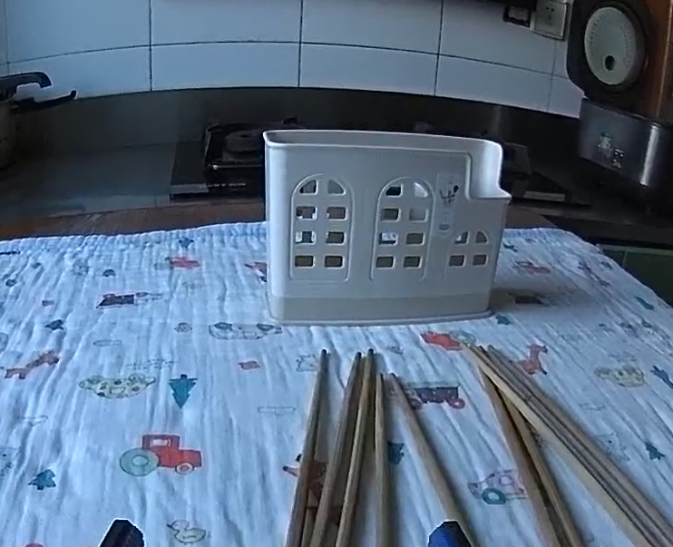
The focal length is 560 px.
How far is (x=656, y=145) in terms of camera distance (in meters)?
0.993

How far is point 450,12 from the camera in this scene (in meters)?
1.233

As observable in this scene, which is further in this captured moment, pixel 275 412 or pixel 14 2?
pixel 14 2

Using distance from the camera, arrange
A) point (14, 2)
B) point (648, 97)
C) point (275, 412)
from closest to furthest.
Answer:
point (275, 412)
point (14, 2)
point (648, 97)

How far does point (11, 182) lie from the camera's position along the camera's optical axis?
911 millimetres

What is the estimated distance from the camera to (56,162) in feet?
3.391

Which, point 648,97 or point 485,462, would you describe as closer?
point 485,462

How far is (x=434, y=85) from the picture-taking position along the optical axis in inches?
51.31

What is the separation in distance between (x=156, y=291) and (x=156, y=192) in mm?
383

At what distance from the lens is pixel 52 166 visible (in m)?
1.015

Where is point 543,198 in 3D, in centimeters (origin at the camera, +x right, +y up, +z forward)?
(37.7, 14.9, 97.4)

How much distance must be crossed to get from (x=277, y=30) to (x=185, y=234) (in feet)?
2.496

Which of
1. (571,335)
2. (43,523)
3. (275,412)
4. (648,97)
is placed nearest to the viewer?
(43,523)

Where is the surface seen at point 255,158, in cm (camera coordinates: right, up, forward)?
(-13.9, 20.8, 97.6)

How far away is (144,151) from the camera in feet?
3.593

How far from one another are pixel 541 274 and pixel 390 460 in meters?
0.362

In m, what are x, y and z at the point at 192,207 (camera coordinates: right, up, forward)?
(-0.192, 0.094, 0.742)

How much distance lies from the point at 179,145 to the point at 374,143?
790 millimetres

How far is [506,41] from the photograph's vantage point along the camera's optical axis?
50.70 inches

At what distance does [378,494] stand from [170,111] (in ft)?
3.571

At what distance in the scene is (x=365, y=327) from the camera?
443 mm

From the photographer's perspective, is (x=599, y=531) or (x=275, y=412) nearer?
(x=599, y=531)

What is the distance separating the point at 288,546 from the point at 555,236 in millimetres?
598
